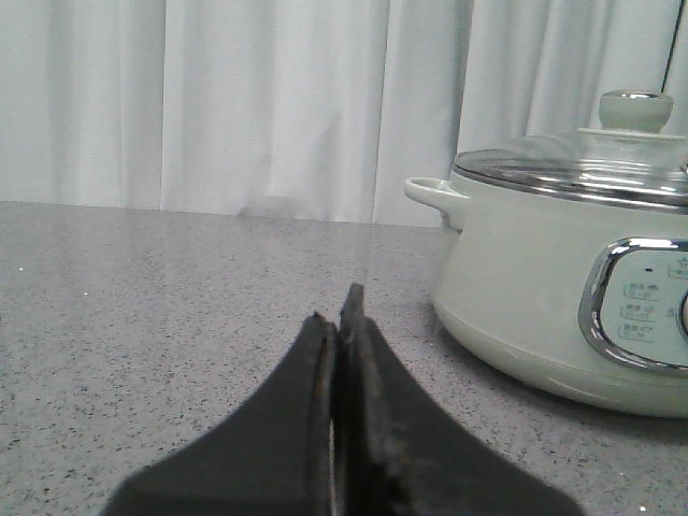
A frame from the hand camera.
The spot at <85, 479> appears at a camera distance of 10 inches.
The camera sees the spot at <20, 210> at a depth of 29 inches.
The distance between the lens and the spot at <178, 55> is 29 inches.
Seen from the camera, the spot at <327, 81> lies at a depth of 29 inches.
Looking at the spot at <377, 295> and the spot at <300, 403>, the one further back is the spot at <377, 295>.
